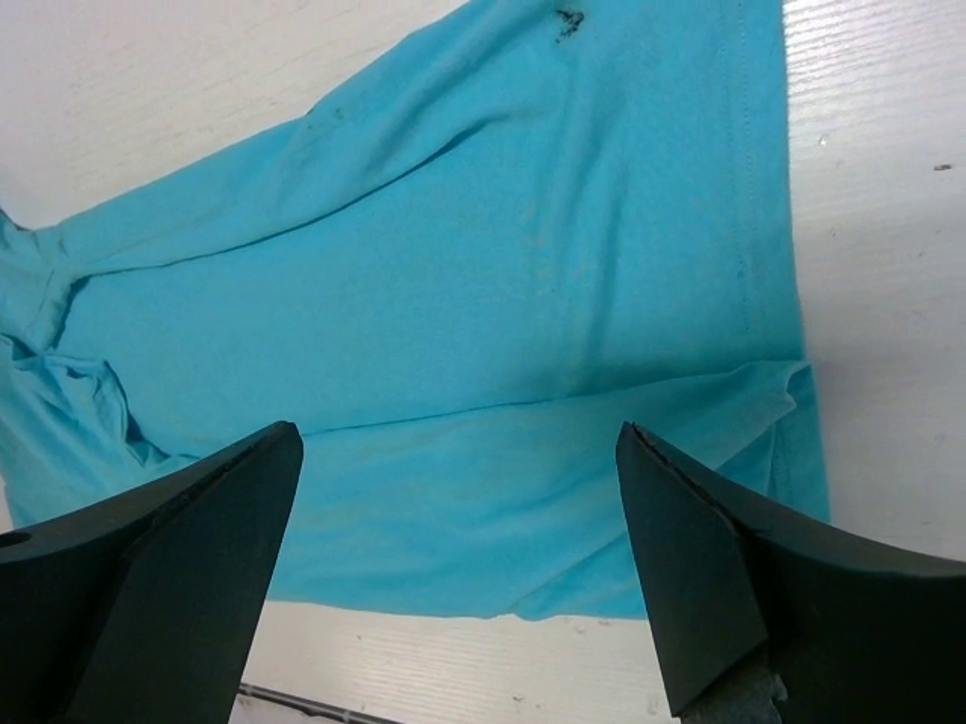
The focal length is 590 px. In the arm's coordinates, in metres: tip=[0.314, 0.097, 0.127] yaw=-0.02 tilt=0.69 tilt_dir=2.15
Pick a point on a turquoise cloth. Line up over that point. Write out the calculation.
Turquoise cloth: at (515, 248)
Spot straight below the gripper: (586, 329)
Error right in the picture ≈ -0.032 m
Error up in the picture ≈ 0.032 m
Picture right, in the arm's axes = (cos(yaw), sin(yaw)) = (cos(-0.02), sin(-0.02)) = (1.000, -0.020)
Picture up, in the arm's axes = (-sin(yaw), cos(yaw)) = (0.020, 1.000)
Move = error right × picture right + error up × picture up = -0.032 × (1.000, -0.020) + 0.032 × (0.020, 1.000) = (-0.031, 0.033) m
New position = tip + move = (0.314, 0.097) + (-0.031, 0.033) = (0.283, 0.130) m
Distance to move = √((-0.031)² + 0.033²) = 0.045 m
Lined up to begin with (within 0.02 m)? 0.045 ≥ 0.02, so no
